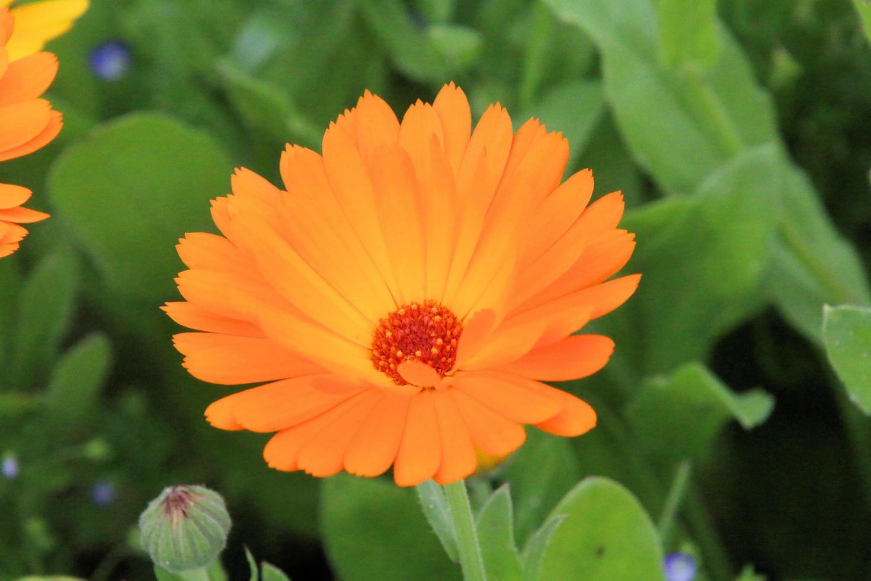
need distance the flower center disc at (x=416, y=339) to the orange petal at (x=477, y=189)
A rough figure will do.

0.03 m.

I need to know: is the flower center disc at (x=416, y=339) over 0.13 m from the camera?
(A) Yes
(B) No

(A) Yes

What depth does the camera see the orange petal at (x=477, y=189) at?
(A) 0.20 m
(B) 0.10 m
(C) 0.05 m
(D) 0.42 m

(A) 0.20 m

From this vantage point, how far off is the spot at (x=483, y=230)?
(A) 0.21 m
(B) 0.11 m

(A) 0.21 m

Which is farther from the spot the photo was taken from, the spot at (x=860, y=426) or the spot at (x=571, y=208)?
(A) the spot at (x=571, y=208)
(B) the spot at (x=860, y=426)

(B) the spot at (x=860, y=426)

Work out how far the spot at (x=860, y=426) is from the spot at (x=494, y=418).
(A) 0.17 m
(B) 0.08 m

(A) 0.17 m

